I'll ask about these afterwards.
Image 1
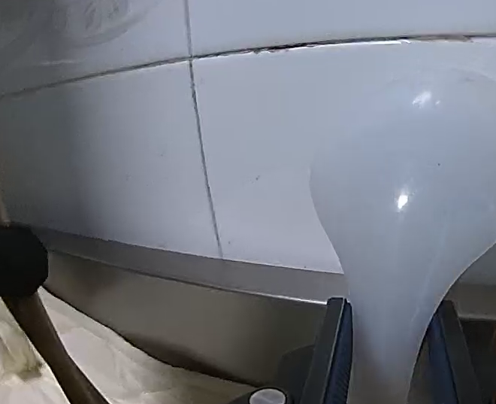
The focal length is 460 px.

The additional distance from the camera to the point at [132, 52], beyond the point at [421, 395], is 57 mm.
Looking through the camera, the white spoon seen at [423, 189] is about 122 mm away.
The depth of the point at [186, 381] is 261 mm.
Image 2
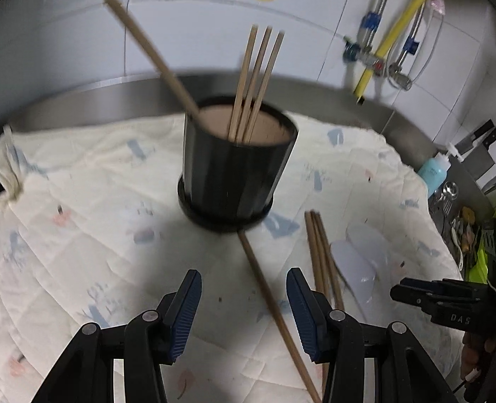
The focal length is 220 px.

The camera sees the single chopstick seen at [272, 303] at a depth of 185 mm.
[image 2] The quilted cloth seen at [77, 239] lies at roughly 177 mm from the camera.
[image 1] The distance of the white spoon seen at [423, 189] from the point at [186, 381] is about 198 mm.
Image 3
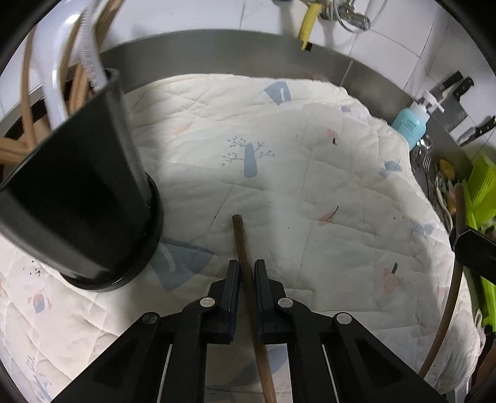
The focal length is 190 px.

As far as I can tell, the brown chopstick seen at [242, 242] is 135 mm from the camera.
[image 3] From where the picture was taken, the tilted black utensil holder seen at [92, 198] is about 60 mm away.
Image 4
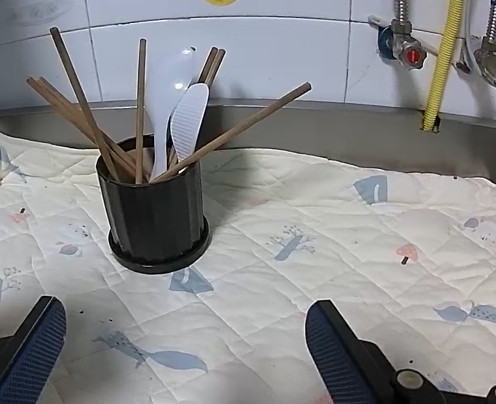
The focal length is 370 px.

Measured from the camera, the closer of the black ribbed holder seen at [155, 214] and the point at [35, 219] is the black ribbed holder seen at [155, 214].
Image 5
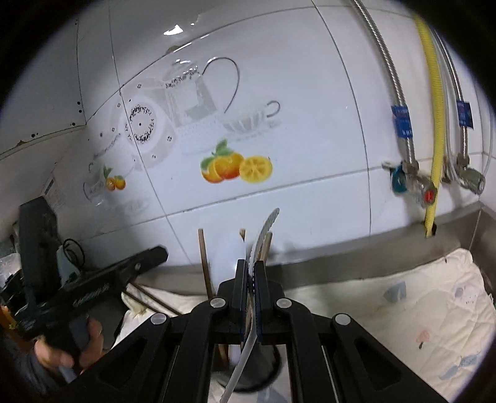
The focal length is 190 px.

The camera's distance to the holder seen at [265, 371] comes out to 188 mm.
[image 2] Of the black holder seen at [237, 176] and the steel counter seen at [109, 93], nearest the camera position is the black holder.
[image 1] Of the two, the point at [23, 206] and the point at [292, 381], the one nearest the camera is the point at [292, 381].
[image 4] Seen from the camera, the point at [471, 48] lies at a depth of 377 mm.
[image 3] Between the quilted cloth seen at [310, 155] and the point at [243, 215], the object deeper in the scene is the quilted cloth seen at [310, 155].
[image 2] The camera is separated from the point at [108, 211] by 209 mm.
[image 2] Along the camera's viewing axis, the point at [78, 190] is 213 mm out.
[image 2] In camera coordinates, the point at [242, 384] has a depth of 132 mm.
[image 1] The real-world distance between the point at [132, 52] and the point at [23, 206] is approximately 203 mm.
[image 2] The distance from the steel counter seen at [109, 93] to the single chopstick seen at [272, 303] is 304 mm.
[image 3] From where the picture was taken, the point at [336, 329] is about 61 mm away.
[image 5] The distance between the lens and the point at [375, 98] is 173 mm.
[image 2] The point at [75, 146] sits 218 mm from the camera.
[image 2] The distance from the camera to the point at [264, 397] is 126 mm.
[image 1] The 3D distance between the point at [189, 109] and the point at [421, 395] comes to 180 mm.
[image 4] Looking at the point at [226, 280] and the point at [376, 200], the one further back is the point at [376, 200].
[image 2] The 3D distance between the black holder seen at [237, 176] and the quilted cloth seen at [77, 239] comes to 181 mm.
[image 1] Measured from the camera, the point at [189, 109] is 235 mm away.
